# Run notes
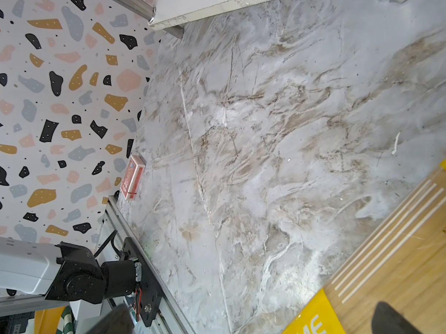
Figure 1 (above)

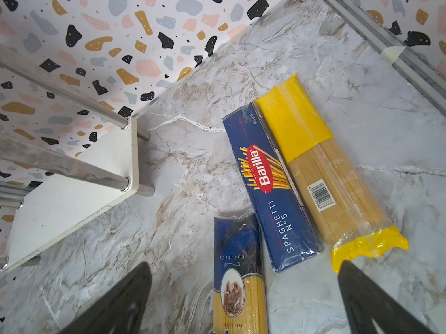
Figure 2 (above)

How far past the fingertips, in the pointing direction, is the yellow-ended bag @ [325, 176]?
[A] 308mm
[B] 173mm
B
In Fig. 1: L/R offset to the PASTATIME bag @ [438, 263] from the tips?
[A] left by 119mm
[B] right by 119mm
B
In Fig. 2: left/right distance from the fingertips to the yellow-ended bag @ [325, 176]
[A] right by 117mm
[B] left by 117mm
A
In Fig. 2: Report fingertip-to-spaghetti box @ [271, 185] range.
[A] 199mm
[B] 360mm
A
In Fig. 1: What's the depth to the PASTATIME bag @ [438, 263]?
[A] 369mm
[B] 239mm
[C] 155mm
C
